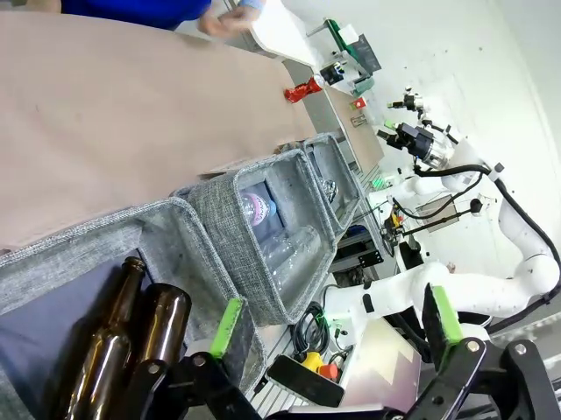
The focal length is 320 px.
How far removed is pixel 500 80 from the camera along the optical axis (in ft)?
7.289

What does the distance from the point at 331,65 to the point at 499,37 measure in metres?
1.963

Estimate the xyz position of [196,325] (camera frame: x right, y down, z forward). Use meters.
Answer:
(-0.102, 0.135, 0.364)

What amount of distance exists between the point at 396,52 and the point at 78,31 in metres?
2.873

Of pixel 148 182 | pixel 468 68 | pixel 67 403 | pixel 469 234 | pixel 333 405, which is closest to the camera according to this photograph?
pixel 67 403

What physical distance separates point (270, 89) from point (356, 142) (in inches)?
40.88

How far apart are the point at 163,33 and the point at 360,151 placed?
1.490 meters

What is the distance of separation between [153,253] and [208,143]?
0.262 meters

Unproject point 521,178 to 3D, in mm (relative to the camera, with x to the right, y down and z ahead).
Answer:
(2255, -342, 2351)

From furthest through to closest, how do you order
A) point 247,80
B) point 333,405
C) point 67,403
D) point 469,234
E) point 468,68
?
point 469,234 > point 468,68 > point 247,80 > point 333,405 > point 67,403

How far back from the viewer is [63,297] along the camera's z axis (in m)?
0.251

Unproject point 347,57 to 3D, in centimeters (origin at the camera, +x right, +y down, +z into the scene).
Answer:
(39.4, -92.5, 168.3)

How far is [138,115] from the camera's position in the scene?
421 mm

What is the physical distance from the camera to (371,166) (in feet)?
6.463

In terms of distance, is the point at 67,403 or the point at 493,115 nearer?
the point at 67,403

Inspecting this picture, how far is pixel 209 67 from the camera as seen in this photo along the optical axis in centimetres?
63.2

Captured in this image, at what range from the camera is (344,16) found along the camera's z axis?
260.3 centimetres

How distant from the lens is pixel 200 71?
0.598 meters

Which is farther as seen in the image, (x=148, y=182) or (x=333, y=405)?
(x=333, y=405)

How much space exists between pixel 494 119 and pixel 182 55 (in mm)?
2842

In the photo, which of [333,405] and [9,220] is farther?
[333,405]

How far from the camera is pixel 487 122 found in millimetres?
2377

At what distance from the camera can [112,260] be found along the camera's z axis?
0.315m
